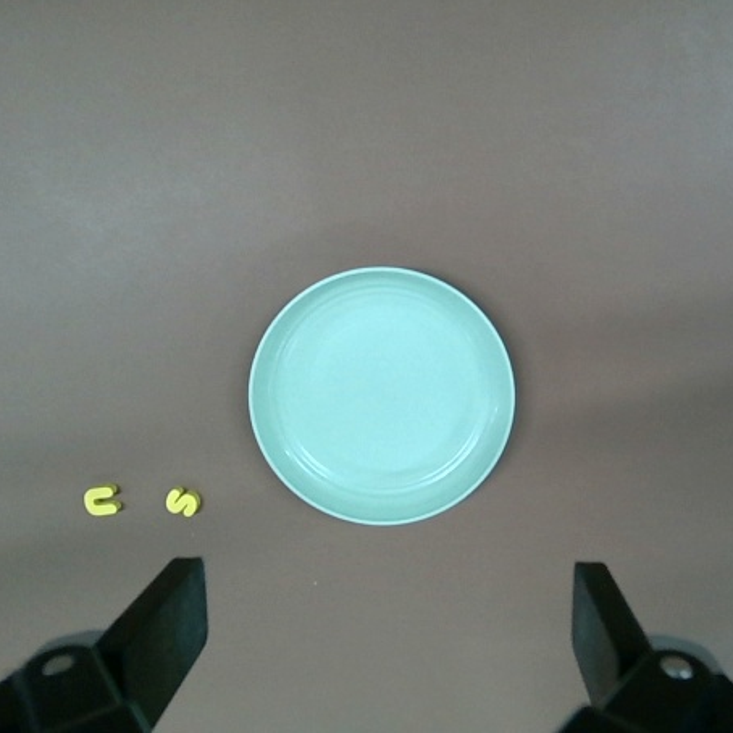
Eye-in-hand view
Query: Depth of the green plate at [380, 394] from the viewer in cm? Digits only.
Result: 48.8
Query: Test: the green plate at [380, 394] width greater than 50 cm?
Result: No
